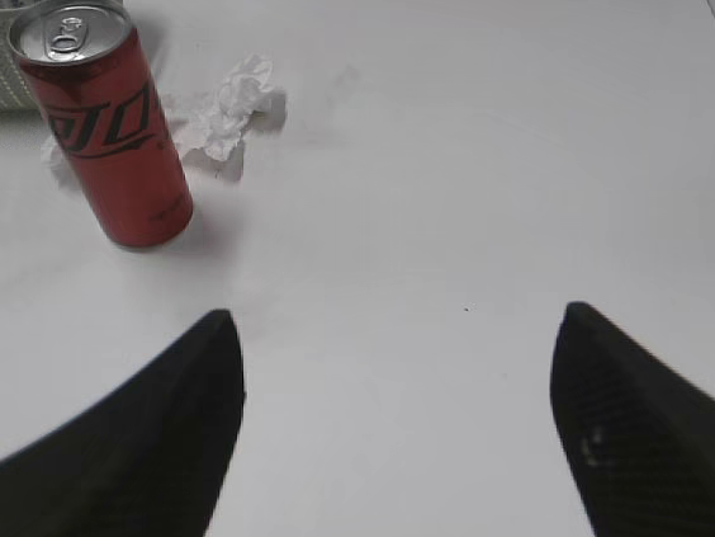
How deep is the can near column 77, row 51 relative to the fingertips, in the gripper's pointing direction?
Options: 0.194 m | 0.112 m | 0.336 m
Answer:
0.194 m
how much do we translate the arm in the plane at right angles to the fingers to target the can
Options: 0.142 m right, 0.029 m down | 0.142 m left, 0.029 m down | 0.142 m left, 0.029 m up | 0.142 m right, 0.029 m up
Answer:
0.142 m left, 0.029 m up
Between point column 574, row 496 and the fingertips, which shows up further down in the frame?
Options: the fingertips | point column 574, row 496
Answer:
point column 574, row 496
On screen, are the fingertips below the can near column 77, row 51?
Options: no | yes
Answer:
yes
